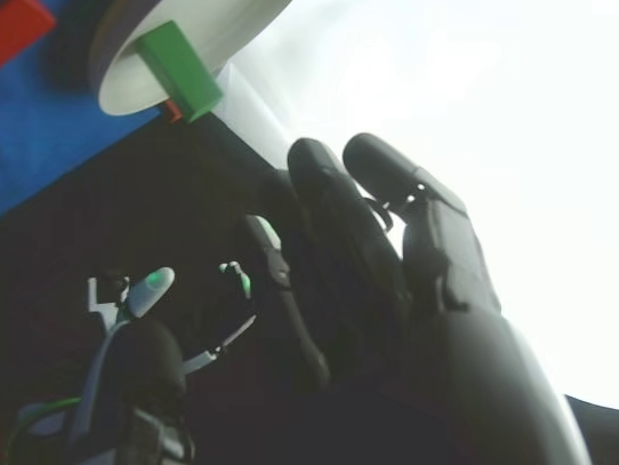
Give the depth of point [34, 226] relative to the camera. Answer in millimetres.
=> ~410 millimetres
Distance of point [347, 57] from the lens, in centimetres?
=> ~43.7 centimetres
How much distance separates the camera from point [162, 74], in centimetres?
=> ~27.4 centimetres
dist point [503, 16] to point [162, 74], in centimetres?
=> ~29.9 centimetres
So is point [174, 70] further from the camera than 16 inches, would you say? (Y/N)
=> N
